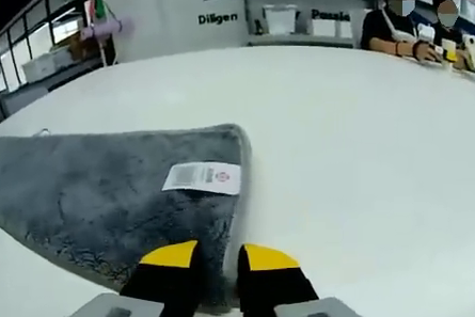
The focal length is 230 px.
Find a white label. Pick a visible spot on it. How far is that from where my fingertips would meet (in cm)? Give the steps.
Where the fingertips would meet: at (233, 234), depth ≈ 12.8 cm
White label: at (207, 176), depth ≈ 15.6 cm
Forward = object depth - fingertip depth = 15.6 - 12.8 = 2.8 cm
Right of the fingertips ≈ -1.6 cm
Down from the fingertips ≈ -3.1 cm
Straight-line distance = √(forward² + right² + down²) = √(2.8² + (-1.6)² + (-3.1)²) = 4.5 cm
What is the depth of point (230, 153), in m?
0.176
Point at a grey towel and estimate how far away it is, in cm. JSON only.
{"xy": [79, 197], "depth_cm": 15.6}
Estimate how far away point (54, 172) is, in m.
0.193
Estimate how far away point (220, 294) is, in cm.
8.9
